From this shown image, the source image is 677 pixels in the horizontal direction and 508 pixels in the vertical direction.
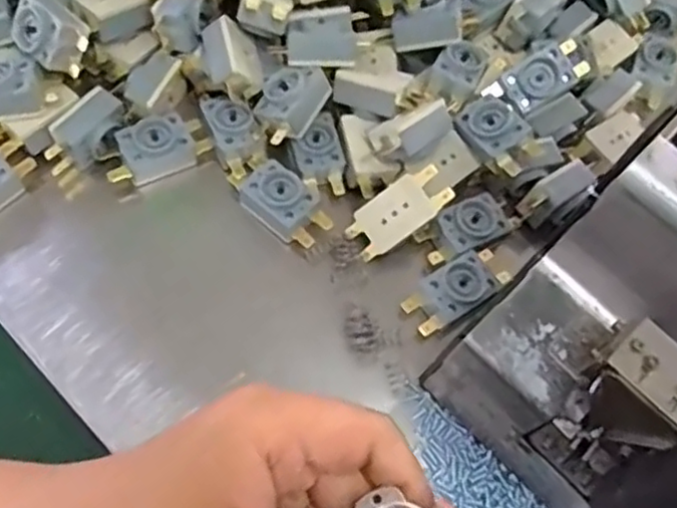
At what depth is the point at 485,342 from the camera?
0.894 ft

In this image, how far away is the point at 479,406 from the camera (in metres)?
0.30

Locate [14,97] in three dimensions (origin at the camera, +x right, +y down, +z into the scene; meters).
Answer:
(-0.164, -0.079, 0.345)

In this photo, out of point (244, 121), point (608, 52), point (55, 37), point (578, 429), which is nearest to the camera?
point (578, 429)

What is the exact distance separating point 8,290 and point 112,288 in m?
0.05

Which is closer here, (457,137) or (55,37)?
(55,37)

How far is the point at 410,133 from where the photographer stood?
1.165 ft

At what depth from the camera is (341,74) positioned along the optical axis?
0.38 metres

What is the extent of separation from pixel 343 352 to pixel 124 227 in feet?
0.45

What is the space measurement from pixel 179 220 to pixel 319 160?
84mm

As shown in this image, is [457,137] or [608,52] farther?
[608,52]

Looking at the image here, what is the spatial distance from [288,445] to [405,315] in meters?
0.16

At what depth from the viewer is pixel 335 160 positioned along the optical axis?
0.38 metres

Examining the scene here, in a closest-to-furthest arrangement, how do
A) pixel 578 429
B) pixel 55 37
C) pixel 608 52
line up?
pixel 578 429
pixel 55 37
pixel 608 52

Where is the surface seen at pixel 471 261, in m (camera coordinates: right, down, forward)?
(0.070, 0.004, 0.361)

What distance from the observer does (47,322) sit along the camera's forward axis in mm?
335

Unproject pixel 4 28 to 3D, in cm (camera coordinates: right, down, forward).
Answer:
(-17.8, -12.0, 36.3)

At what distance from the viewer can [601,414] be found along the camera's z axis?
0.874 ft

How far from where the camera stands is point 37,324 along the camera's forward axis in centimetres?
33.3

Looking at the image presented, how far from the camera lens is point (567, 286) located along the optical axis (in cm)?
29.0

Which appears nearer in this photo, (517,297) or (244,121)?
(517,297)

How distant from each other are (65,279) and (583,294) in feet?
0.82

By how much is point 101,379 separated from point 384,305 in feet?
0.47
